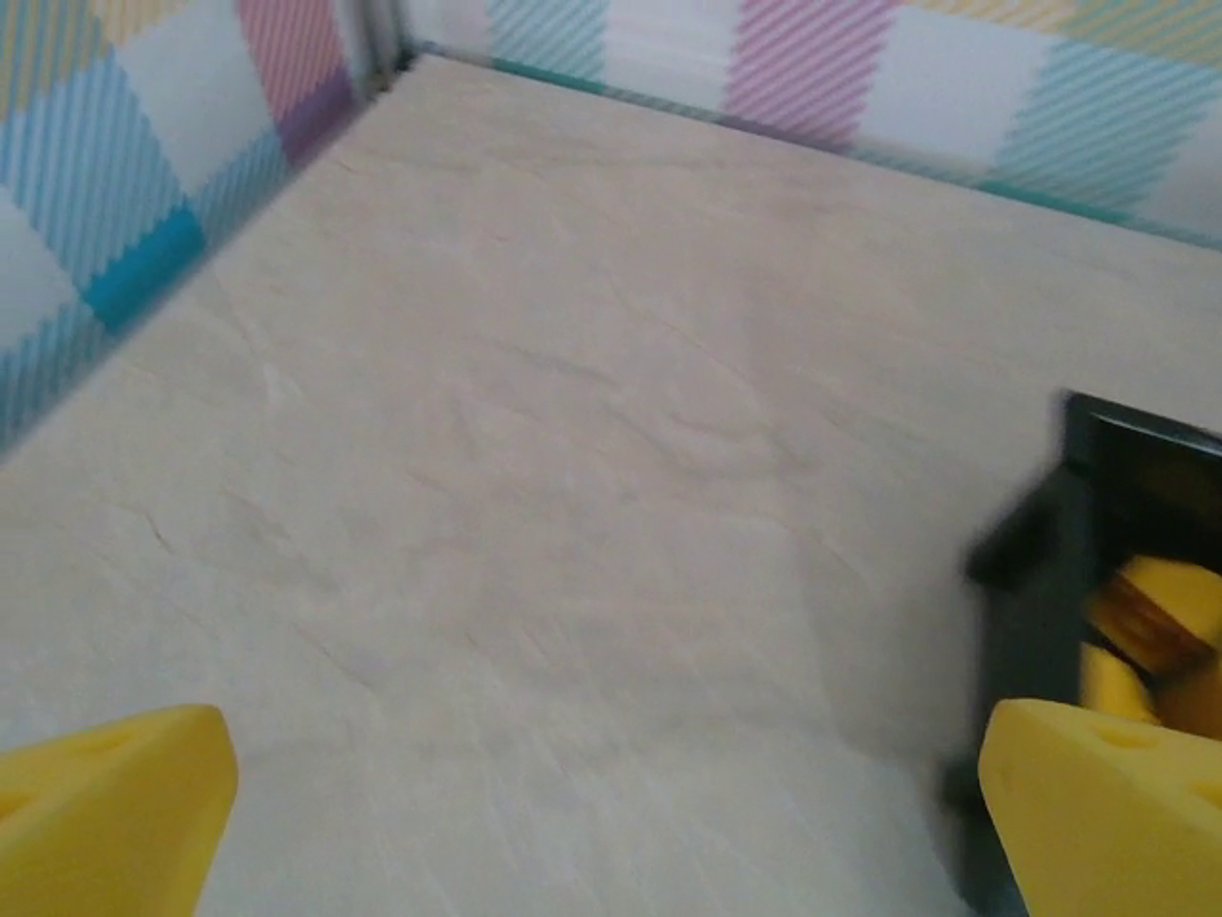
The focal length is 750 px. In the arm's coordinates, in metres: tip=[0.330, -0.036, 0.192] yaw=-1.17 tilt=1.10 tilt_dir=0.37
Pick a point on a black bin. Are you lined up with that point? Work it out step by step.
Black bin: pixel (1135, 482)
Spot straight below the gripper: (568, 907)
Offset right in the image ≈ 0.199 m
Offset up in the image ≈ 0.124 m
Image right, in the arm's axes = (cos(yaw), sin(yaw)) = (cos(-1.17), sin(-1.17)) = (0.390, -0.921)
Image up, in the arm's axes = (-sin(yaw), cos(yaw)) = (0.921, 0.390)
Move = offset right × image right + offset up × image up = 0.199 × (0.390, -0.921) + 0.124 × (0.921, 0.390) = (0.192, -0.135) m
Goal = tip + move = (0.330, -0.036) + (0.192, -0.135) = (0.522, -0.171) m
Distance to move = √(0.192² + (-0.135)²) = 0.235 m
Lined up (within 0.02 m)? 0.235 ≥ 0.02, so no
